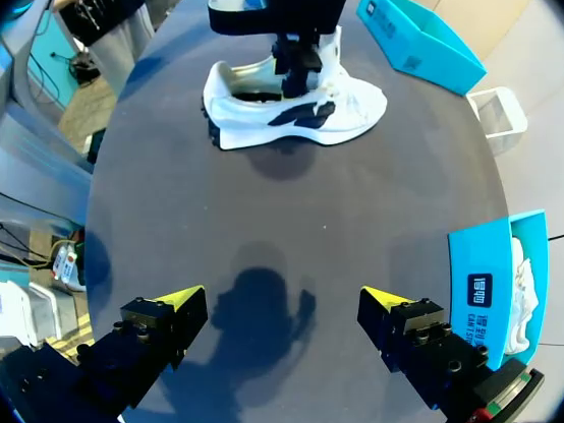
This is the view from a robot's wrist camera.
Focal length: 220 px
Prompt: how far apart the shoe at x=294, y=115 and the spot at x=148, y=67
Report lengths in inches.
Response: 15.7in or so.

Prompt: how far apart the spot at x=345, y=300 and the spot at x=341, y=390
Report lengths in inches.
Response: 6.2in or so.

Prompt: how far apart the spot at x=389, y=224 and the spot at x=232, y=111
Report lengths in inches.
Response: 10.7in or so.

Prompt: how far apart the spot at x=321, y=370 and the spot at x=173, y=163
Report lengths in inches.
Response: 14.9in or so.

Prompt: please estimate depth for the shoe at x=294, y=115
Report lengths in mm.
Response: Looks like 257mm.

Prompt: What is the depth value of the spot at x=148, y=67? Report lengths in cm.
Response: Roughly 34.0cm from the viewpoint.

